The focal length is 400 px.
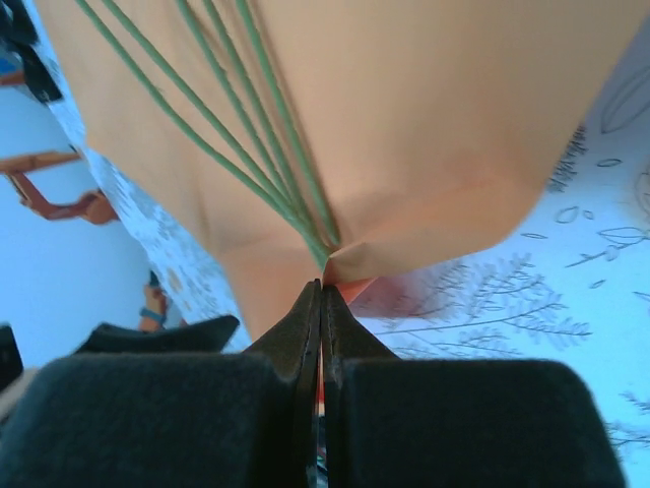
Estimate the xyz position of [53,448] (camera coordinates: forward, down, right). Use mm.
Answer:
(30, 16, -21)

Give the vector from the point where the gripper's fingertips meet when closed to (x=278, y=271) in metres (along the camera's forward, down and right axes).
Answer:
(0.155, 0.003, -0.035)

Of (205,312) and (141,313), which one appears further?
(141,313)

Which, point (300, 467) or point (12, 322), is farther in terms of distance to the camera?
point (12, 322)

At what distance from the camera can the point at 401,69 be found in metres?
0.150

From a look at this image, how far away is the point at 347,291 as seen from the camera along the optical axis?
17.6 cm

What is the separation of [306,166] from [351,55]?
2.61 inches

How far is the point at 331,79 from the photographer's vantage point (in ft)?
0.580

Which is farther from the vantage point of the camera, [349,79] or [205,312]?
[205,312]

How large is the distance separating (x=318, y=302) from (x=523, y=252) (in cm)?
8.6

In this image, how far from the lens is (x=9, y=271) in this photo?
60.8 cm

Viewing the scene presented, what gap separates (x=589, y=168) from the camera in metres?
0.124

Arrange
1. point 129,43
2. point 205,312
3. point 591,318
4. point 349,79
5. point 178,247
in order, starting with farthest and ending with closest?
point 205,312 > point 178,247 > point 129,43 > point 349,79 > point 591,318

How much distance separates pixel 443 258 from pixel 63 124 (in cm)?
64.3

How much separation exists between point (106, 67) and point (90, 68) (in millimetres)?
44

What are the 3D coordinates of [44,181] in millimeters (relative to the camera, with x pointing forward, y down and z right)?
(648, -100, -464)

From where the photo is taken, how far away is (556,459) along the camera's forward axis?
30mm

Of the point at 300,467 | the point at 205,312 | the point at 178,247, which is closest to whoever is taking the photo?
the point at 300,467

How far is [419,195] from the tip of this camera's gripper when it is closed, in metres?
0.063

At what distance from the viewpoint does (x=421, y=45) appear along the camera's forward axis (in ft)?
0.458

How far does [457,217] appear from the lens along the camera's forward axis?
15.9 cm

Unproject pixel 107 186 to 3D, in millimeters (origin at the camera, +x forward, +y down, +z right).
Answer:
(594, -84, -329)

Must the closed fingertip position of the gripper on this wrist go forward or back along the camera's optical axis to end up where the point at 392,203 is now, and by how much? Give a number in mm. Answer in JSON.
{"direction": "forward", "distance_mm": 37}

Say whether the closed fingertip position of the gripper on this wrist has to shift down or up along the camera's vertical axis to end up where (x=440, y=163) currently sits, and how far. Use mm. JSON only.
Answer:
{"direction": "up", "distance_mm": 51}

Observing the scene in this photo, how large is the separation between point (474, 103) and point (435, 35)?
27 millimetres

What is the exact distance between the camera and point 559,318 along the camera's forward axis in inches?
6.23

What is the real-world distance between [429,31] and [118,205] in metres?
0.588
